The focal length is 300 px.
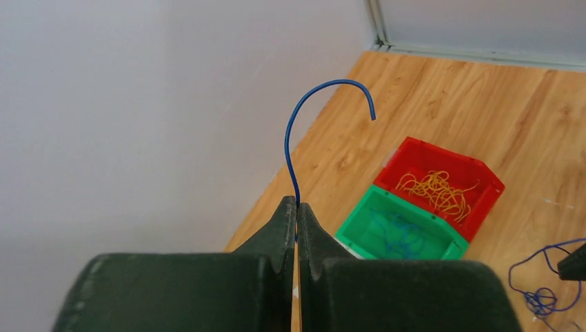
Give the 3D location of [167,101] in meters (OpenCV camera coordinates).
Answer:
(-0.227, -0.118, 0.516)

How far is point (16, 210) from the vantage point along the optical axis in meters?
0.412

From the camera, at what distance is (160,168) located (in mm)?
545

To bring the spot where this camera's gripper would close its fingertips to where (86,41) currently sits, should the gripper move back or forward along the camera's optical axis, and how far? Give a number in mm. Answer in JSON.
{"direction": "forward", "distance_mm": 260}

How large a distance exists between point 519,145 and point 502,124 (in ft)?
0.191

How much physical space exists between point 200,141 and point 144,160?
0.358 feet

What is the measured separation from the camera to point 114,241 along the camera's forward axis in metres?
0.525

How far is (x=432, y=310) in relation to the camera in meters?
0.031

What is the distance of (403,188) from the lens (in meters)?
0.601

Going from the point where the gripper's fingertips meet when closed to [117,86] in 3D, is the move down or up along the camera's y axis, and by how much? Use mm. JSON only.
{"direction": "up", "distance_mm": 145}

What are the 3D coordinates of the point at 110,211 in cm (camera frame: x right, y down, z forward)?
(-32.0, 7.3, 50.4)

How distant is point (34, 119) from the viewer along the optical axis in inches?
15.58

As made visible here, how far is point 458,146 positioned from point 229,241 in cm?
55.4

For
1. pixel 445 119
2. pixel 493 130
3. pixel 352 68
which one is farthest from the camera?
pixel 352 68

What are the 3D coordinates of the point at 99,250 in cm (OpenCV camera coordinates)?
(-34.5, 14.1, 51.1)

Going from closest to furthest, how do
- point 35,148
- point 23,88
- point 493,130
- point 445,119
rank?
point 23,88, point 35,148, point 493,130, point 445,119

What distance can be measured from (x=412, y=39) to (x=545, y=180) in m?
0.527

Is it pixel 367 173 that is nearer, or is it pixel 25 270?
pixel 25 270

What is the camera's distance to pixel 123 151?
1.606 feet

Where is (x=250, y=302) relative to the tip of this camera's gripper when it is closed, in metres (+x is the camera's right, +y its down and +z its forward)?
(-0.005, -0.003, -0.116)

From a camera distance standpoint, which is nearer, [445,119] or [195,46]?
[195,46]

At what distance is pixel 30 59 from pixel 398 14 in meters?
0.800

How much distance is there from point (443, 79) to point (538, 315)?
0.508m

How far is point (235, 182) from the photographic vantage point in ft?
2.245

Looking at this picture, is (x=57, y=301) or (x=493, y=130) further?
(x=493, y=130)

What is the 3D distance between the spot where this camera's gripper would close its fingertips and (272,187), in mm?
609

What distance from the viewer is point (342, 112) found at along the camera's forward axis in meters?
0.789
